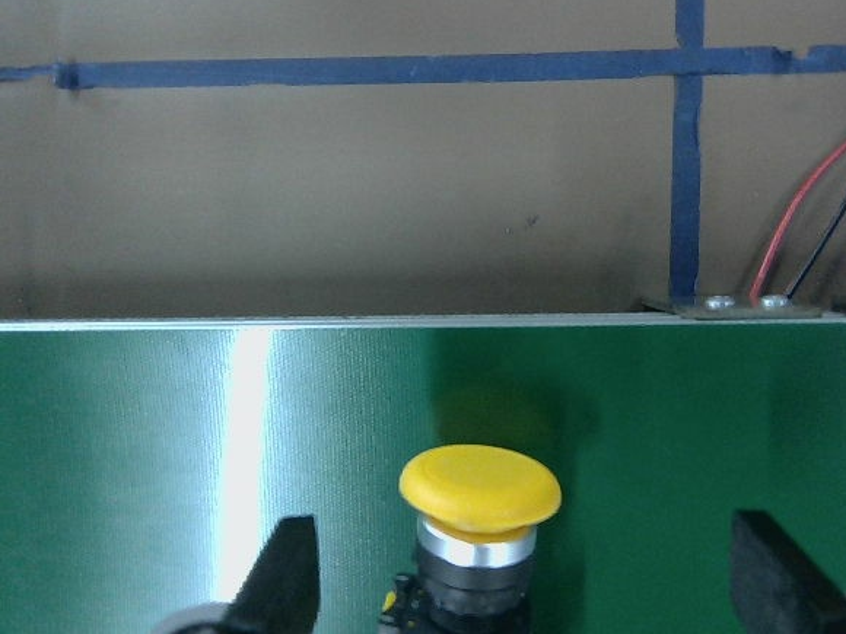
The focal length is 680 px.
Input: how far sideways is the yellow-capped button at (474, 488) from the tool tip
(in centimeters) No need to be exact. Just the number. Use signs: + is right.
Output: -1
